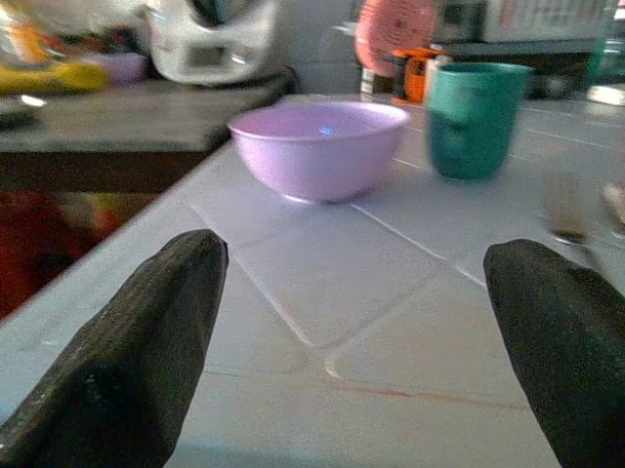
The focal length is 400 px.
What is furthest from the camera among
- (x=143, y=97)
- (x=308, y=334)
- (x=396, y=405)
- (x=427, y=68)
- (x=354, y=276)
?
(x=143, y=97)

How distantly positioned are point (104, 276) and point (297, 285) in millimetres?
118

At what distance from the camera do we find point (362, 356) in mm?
173

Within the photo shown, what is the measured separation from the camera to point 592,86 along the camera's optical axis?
0.670 m

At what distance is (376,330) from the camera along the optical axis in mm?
187

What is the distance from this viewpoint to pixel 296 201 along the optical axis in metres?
0.324

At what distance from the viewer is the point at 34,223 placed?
3.054 feet

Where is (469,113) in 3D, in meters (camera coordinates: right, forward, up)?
(0.120, 0.303, 0.090)

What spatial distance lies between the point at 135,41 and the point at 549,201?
44.99 inches

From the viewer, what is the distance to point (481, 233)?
26.6cm

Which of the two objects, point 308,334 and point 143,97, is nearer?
point 308,334

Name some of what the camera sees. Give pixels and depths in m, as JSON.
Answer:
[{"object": "bowl", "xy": [318, 146], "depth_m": 0.256}]

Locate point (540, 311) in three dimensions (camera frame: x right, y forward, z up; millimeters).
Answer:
(44, 77, -16)

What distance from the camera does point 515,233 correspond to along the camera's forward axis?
264 mm

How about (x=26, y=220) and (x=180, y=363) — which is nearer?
(x=180, y=363)

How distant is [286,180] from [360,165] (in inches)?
2.26

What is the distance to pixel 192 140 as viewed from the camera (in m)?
0.521

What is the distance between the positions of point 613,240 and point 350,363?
20.3 centimetres
